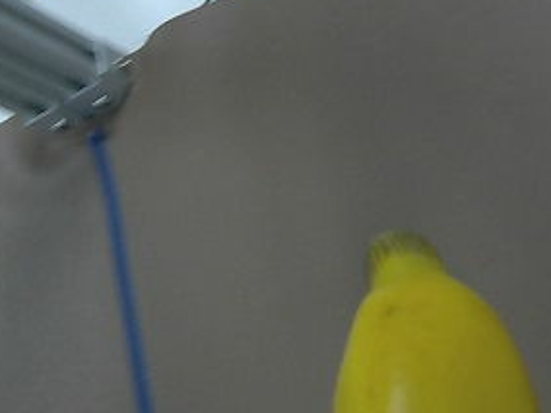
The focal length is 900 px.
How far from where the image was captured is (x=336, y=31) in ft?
1.563

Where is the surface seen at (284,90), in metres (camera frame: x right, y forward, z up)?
(0.005, 0.486, 0.063)

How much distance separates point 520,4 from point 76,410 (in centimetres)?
31.8

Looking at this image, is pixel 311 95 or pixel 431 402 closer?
pixel 431 402

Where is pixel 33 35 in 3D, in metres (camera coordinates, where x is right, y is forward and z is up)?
(-0.129, 0.490, 0.092)

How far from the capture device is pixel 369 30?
1.525 feet

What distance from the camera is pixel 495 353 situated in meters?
0.150

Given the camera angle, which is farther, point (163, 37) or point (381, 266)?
point (163, 37)

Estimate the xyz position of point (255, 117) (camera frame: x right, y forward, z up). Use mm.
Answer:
(-11, 492, 49)

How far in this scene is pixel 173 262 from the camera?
0.498 meters

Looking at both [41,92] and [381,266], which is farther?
[41,92]

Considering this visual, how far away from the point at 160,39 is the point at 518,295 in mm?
276

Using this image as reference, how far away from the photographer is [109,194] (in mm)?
538

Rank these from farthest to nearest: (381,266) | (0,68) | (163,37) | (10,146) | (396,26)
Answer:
(10,146), (163,37), (0,68), (396,26), (381,266)

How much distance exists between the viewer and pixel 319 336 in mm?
436

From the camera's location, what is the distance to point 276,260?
1.512ft

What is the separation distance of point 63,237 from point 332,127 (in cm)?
18.6

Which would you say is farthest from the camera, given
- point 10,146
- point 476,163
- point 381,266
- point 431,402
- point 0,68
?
point 10,146

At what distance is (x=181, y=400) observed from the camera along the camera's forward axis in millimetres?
472

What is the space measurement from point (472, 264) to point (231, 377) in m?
0.137

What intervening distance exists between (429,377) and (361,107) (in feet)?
1.046

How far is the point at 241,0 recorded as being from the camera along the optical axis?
0.520 m

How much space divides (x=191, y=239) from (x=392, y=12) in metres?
0.163
